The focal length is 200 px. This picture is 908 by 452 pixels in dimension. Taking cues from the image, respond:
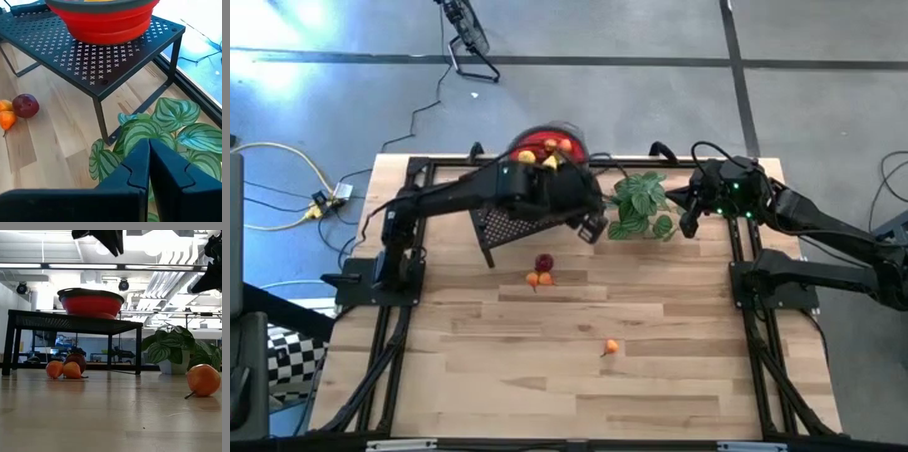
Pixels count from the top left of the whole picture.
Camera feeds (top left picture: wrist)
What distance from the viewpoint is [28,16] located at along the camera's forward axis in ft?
1.37

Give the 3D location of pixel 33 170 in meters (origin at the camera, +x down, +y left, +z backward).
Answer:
(0.100, 0.129, -0.351)

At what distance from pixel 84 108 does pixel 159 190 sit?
0.36 metres

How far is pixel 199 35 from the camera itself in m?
2.07

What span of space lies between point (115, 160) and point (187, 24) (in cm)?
241.5

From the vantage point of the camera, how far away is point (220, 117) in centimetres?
35.4

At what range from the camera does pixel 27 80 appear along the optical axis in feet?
1.66

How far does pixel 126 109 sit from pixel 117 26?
18.1cm

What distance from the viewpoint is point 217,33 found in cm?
206.1

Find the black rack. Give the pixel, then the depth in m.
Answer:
(97, 58), 0.304 m

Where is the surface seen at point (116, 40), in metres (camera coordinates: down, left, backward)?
(-0.105, -0.009, -0.298)

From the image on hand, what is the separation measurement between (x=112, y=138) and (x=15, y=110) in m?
0.20

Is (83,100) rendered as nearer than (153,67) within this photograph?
Yes

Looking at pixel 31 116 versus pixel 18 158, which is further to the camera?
pixel 31 116

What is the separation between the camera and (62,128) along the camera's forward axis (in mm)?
402

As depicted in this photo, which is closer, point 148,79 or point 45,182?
point 45,182

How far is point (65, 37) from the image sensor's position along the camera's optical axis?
1.154 feet

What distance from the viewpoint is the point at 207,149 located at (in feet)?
0.62

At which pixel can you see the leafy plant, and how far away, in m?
(178, 133), 0.209 m
